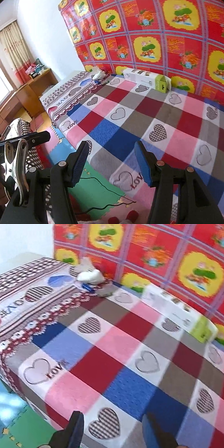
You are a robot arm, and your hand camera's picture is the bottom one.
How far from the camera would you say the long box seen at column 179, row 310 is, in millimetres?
~433 mm
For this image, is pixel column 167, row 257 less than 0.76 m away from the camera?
yes
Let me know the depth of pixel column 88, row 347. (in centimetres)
~34.5 cm
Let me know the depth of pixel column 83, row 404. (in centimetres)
~25.8 cm
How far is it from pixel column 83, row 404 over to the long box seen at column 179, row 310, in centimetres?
~33.1 cm
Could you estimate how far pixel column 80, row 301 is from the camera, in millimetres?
~449 mm
